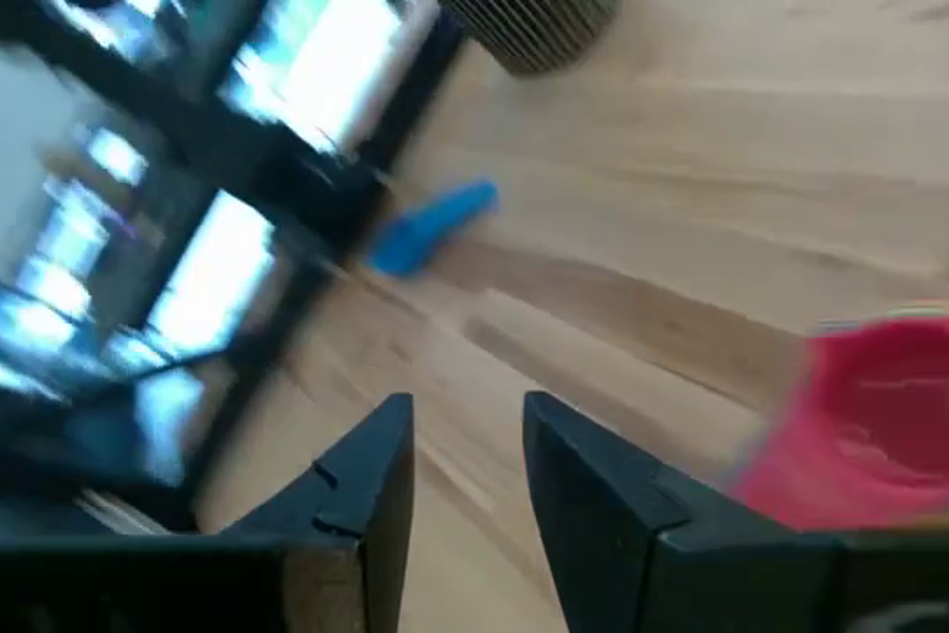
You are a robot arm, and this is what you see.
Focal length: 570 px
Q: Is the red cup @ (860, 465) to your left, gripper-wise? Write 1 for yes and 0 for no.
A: 0
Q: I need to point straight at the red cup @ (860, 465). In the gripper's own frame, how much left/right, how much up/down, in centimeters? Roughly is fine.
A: Right: 14 cm; down: 6 cm.
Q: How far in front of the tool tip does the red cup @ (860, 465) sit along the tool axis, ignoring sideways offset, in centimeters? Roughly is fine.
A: ~7 cm.
